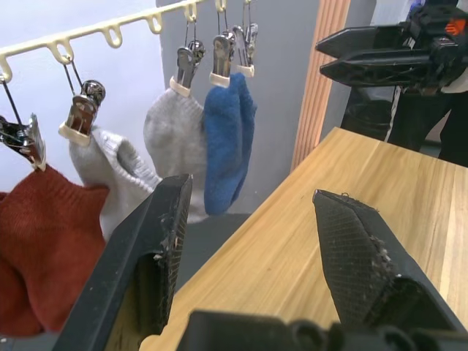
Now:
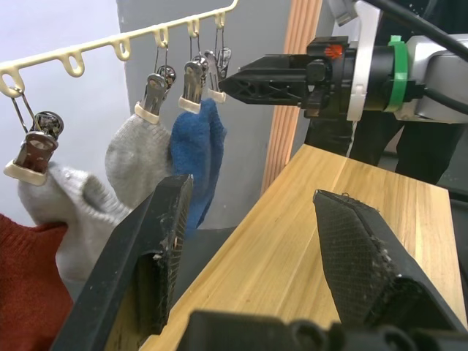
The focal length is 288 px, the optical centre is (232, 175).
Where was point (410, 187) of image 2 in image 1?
[448, 171]
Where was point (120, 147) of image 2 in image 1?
[154, 117]
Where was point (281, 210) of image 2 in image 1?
[308, 190]
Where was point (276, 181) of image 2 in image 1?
[304, 162]
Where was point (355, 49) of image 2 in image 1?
moved
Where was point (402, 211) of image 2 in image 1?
[436, 195]
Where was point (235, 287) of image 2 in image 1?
[257, 257]
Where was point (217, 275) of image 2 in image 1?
[241, 246]
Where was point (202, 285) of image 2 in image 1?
[226, 254]
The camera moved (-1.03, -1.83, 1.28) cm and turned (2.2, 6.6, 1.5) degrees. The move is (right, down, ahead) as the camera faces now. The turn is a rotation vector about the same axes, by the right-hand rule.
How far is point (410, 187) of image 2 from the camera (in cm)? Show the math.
Match in image 1: (448, 171)
Lens distortion: too large to triangulate
Depth ≈ 53.4 cm
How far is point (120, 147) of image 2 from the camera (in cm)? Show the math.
Match in image 1: (154, 117)
Lens distortion: small
With the camera's turn undone = (154, 117) rotated by (-2.2, -6.6, -1.5) degrees = (116, 129)
Shift in y = 129 − 147 = -18 px
Pixels from centre = 129 − 175 = -46 px
Depth = (focal length × move down − pixels from centre × move ahead) ÷ shift = (288 × (-1.83) − (-46) × 1.28) ÷ (-18) = (-527.04 − (-58.88)) ÷ (-18) = -468.16 ÷ (-18) = 26.0 cm
